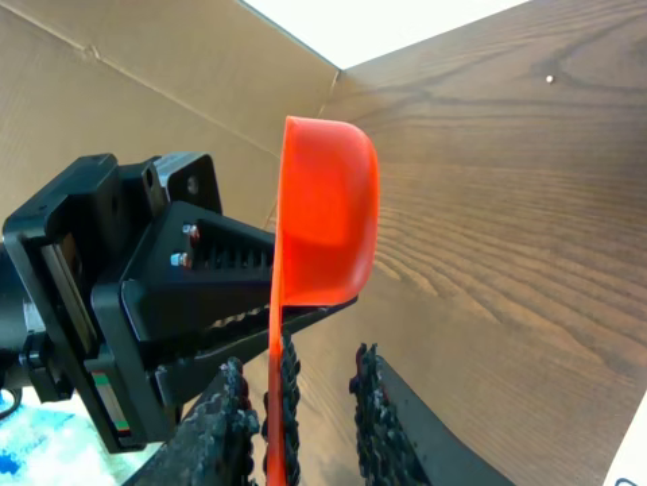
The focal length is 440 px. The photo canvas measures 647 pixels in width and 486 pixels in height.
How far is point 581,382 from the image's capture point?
30.6 centimetres

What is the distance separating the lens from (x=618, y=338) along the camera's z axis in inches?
11.85

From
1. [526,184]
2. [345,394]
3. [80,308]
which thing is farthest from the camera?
[345,394]

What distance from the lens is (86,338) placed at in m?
0.132

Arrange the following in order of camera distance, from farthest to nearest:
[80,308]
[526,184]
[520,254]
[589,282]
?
[526,184], [520,254], [589,282], [80,308]

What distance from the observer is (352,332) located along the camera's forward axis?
0.526 meters

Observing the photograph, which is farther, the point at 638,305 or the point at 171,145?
the point at 171,145

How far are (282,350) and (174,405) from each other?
70 millimetres

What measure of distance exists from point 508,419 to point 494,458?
1.20 inches

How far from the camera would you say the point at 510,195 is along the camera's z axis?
0.420 meters

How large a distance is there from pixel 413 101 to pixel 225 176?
0.386 m

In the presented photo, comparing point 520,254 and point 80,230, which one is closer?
point 80,230

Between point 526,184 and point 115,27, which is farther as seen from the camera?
point 115,27

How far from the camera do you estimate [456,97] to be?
0.548 meters

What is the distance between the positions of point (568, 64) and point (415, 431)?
46.4cm

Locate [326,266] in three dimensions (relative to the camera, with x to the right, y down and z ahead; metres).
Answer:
(0.001, 0.007, 0.124)

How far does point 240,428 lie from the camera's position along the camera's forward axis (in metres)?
0.082

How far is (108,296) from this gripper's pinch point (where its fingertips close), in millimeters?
63

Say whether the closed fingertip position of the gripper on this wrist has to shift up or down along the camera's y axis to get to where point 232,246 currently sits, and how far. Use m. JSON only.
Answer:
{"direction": "up", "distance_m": 0.033}

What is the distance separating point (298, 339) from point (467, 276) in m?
0.278

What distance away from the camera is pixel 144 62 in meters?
0.738

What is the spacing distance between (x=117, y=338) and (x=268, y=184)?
2.519 ft

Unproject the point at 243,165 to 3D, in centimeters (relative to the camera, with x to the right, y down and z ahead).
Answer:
(-15.9, -15.2, 84.9)

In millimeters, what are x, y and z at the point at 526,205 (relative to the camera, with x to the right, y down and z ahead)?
(178, -33, 401)

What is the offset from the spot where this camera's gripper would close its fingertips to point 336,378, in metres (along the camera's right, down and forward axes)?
(0.022, 0.124, 0.420)

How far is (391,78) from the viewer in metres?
0.709

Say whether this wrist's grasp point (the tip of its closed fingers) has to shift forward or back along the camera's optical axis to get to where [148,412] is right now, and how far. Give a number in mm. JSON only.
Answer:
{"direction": "forward", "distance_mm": 48}
